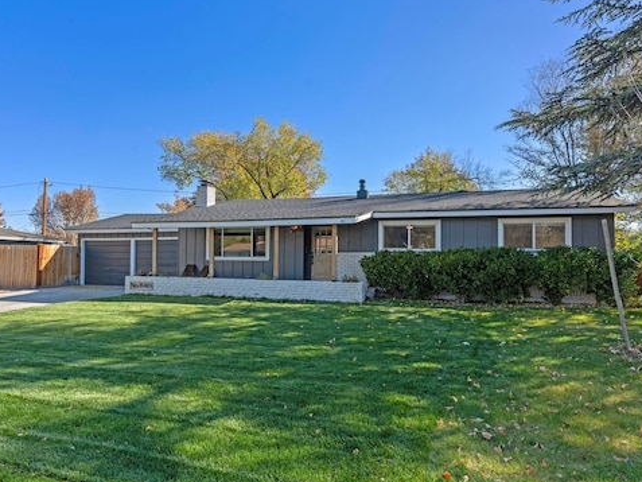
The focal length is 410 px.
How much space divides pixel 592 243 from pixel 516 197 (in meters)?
2.65

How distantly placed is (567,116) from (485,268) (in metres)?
4.02

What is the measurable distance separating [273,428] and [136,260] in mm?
15967

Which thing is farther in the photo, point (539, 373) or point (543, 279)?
point (543, 279)

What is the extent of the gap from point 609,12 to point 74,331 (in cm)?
1157

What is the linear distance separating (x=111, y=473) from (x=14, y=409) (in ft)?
5.48

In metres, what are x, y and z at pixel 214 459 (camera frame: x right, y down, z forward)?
(-0.71, 1.46, 2.71)

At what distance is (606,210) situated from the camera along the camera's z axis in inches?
450

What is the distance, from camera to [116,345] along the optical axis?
19.7ft

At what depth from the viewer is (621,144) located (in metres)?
8.64

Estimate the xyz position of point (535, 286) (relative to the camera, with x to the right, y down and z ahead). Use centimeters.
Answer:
(568, 121, 1108)

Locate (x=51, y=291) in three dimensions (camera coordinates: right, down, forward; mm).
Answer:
(-9769, 1841, 14776)

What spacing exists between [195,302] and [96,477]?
9.37m

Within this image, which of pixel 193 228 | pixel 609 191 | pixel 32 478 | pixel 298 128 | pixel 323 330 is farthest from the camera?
pixel 298 128

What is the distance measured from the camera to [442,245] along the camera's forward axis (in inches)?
511

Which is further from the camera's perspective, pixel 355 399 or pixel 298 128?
pixel 298 128

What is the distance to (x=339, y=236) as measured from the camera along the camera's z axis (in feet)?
46.1

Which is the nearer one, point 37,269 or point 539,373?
point 539,373

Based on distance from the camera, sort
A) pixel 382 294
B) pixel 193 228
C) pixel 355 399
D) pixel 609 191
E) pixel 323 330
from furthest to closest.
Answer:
pixel 193 228, pixel 382 294, pixel 609 191, pixel 323 330, pixel 355 399

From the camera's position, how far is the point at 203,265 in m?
15.3

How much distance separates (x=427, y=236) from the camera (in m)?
13.3

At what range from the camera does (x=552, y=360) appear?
18.0 ft

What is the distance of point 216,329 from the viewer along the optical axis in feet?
24.4
